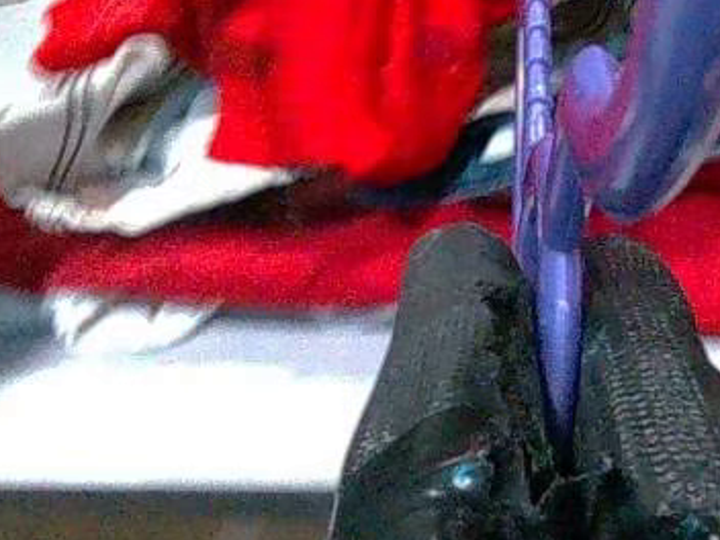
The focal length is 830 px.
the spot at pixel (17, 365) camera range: 327 millimetres
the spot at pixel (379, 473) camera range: 61 millimetres
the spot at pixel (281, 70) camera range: 283 millimetres
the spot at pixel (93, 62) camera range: 351 millimetres
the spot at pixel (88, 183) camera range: 340 millimetres
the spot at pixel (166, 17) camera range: 344 millimetres
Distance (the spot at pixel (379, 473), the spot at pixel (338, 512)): 5 millimetres
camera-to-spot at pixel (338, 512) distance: 63 millimetres
